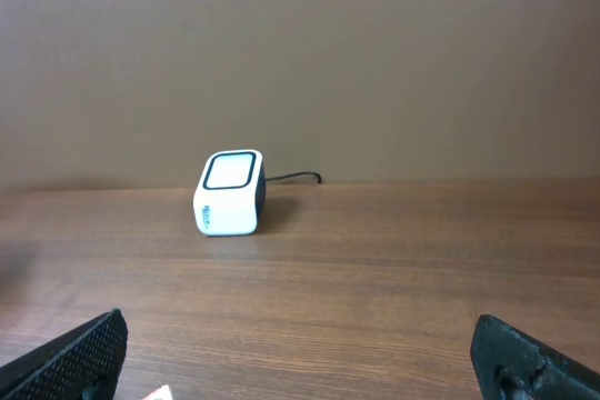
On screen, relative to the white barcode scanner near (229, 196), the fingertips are lower.
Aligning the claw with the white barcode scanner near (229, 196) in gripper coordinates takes 9.9 centimeters left and 13.2 centimeters down.
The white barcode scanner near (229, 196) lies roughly 41.6 centimeters from the fingertips.
